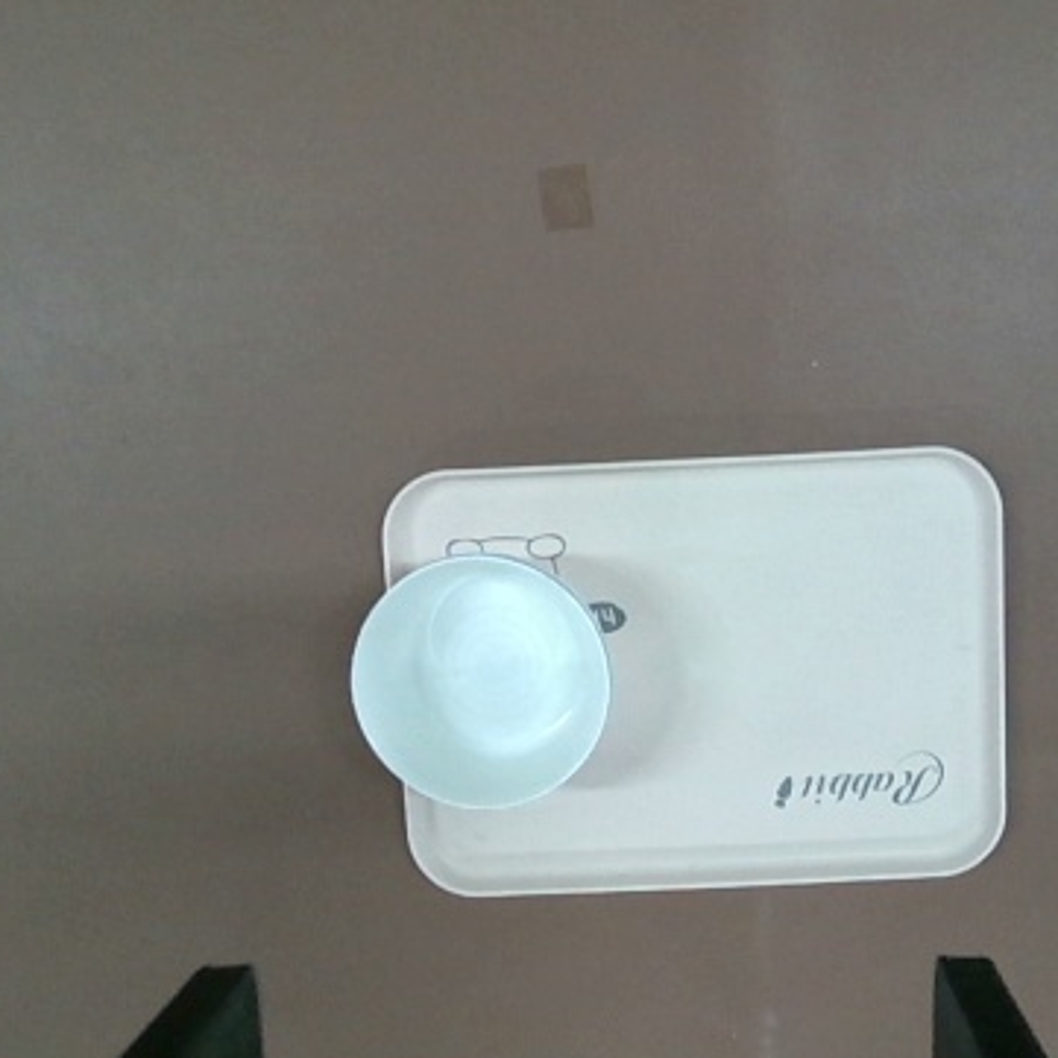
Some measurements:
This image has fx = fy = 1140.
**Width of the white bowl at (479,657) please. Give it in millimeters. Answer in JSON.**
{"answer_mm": 119}

